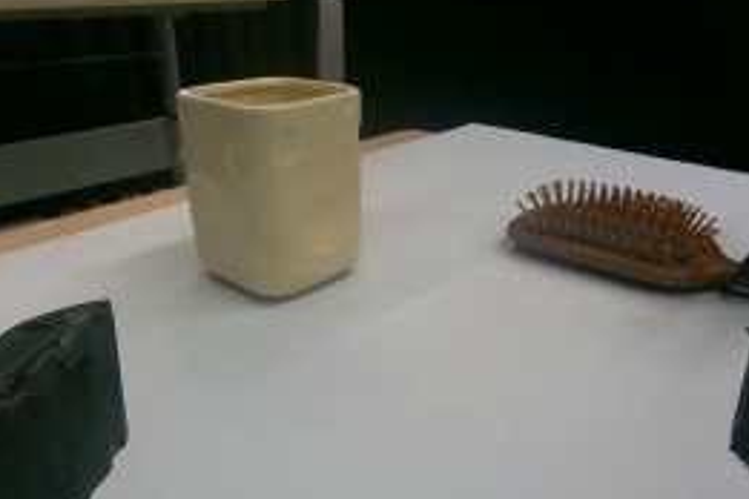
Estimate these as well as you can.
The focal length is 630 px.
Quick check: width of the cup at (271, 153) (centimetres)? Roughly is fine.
10cm
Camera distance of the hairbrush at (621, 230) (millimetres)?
376mm
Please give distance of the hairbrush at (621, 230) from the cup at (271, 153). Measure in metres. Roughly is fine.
0.21m
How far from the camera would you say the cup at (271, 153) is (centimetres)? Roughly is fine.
31cm
